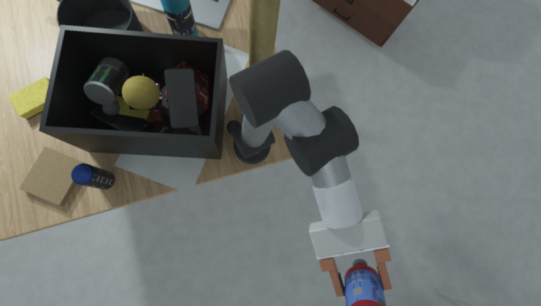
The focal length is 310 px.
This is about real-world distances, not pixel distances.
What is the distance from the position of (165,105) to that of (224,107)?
7.11 inches

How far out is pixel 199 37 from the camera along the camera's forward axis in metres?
0.75

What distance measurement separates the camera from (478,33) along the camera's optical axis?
2.20m

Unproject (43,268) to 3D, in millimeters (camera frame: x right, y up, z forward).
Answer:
(-1217, -621, 1664)

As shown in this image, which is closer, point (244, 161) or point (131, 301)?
point (244, 161)

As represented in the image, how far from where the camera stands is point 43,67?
3.060 feet

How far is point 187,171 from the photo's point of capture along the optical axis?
902mm

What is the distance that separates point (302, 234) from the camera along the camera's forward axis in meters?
1.81

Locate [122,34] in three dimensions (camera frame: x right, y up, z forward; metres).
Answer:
(-0.354, 0.282, 0.740)

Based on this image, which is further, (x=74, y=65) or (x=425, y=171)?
(x=425, y=171)

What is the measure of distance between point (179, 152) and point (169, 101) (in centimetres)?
15.4

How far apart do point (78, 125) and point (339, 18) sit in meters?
1.84

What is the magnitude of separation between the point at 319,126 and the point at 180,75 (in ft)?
1.41

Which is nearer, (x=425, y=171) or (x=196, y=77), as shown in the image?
(x=196, y=77)

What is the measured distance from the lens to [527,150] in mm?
2044

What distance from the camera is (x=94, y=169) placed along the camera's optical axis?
2.492 feet

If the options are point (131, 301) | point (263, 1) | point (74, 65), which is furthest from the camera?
point (131, 301)

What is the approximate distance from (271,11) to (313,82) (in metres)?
1.54

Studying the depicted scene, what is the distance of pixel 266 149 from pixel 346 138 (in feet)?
1.46

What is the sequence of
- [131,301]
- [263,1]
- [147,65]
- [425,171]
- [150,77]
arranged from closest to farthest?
[263,1], [147,65], [150,77], [131,301], [425,171]

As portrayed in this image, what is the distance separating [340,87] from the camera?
2029mm

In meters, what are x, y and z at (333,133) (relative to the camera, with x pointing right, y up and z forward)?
(0.096, 0.030, 0.470)

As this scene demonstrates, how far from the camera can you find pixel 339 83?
2034mm
